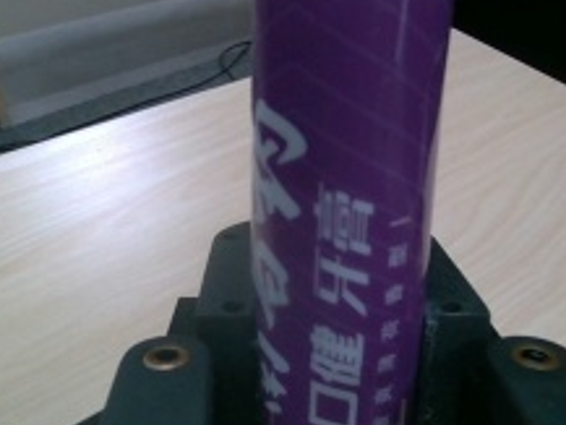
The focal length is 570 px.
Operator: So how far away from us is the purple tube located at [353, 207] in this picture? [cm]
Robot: approximately 6.6 centimeters
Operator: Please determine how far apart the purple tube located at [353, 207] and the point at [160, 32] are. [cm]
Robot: approximately 172.3 centimeters
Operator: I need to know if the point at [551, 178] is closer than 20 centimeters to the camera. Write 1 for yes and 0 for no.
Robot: 0
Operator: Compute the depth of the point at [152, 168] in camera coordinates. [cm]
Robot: approximately 40.8 centimeters
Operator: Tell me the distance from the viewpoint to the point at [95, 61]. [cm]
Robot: approximately 158.0 centimeters
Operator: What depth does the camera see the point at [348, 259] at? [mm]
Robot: approximately 67 millimeters
